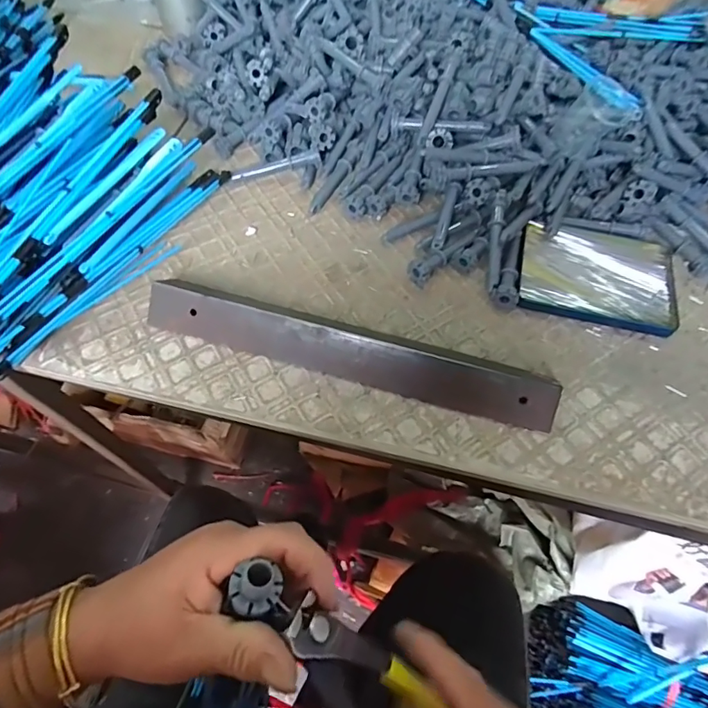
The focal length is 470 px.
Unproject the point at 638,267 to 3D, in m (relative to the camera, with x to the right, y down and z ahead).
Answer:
(0.252, -0.076, 0.416)

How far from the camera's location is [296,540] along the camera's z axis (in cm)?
22.9

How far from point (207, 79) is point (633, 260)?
0.466 m

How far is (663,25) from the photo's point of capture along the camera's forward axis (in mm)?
463

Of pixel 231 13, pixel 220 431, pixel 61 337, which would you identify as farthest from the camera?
pixel 220 431

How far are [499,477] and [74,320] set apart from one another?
1.128 feet

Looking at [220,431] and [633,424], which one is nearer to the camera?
[633,424]

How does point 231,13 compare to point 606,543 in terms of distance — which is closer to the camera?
point 231,13

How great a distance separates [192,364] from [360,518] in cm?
71.7

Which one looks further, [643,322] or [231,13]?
[231,13]

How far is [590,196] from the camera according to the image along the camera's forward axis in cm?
43.8

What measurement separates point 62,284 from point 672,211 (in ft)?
1.718

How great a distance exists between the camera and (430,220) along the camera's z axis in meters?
0.427

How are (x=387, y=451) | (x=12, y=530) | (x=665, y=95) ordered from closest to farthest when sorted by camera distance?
1. (x=387, y=451)
2. (x=665, y=95)
3. (x=12, y=530)

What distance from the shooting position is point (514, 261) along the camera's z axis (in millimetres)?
403

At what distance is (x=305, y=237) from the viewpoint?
1.406 ft

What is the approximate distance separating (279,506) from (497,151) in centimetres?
84.4

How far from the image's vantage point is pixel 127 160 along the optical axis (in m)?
0.400

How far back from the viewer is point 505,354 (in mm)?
371

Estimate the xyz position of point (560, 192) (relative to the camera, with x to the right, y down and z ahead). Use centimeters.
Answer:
(18.8, -14.7, 42.7)

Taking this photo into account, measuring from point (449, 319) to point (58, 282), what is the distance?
12.11 inches

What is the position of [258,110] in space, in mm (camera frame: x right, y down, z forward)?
(-94, -241, 465)

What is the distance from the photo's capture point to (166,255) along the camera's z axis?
41.2 centimetres
